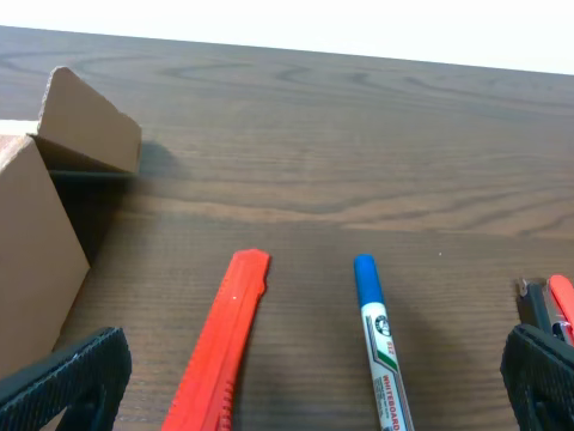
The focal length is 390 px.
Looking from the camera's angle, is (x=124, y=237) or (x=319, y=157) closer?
(x=124, y=237)

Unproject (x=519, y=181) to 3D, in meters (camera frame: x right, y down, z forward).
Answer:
(0.219, -0.032, 0.350)

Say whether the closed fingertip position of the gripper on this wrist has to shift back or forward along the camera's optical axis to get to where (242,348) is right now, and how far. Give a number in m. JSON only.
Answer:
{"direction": "forward", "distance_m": 0.118}

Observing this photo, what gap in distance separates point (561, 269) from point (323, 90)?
30.9cm

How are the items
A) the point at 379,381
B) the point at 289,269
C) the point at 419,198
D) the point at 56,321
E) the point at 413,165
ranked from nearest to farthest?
the point at 379,381 → the point at 56,321 → the point at 289,269 → the point at 419,198 → the point at 413,165

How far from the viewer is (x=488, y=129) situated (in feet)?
1.368

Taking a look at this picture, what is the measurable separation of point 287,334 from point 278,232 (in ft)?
0.270

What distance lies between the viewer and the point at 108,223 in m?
0.286

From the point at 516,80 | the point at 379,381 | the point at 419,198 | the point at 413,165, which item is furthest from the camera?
the point at 516,80

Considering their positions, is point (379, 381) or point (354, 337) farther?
point (354, 337)

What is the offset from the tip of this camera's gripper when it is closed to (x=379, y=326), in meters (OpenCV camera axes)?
(0.047, 0.028, 0.122)

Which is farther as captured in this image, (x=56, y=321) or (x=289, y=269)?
(x=289, y=269)

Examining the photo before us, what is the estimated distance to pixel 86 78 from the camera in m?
0.443

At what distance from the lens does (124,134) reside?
0.296m

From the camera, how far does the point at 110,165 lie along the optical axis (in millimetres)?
274

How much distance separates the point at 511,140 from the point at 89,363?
17.37 inches

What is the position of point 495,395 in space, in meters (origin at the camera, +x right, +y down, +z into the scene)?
(0.115, 0.099, 0.205)

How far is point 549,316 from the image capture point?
228 mm

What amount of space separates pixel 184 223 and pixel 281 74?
0.901 ft

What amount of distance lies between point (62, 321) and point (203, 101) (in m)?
0.272

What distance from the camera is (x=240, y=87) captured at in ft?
1.477

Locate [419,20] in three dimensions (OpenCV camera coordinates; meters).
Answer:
(0.182, -0.267, 0.519)

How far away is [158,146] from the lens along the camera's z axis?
0.357 metres

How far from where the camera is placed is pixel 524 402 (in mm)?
83

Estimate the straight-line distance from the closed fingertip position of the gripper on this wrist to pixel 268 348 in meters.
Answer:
0.134

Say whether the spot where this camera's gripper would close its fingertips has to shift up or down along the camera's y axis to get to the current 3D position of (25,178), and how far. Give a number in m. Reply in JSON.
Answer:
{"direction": "up", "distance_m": 0.051}

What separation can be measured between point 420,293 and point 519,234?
114mm
